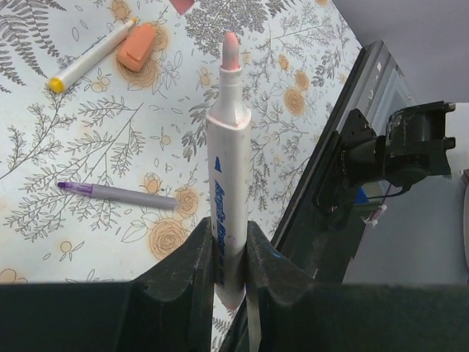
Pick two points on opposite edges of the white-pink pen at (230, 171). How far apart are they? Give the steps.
Actual size ≈ 1.2 cm
Opposite edges: (208, 171), (248, 171)
Apparent size = 248 − 208 = 40 px
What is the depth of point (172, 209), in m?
0.313
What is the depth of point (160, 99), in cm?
32.3
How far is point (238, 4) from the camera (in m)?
0.408
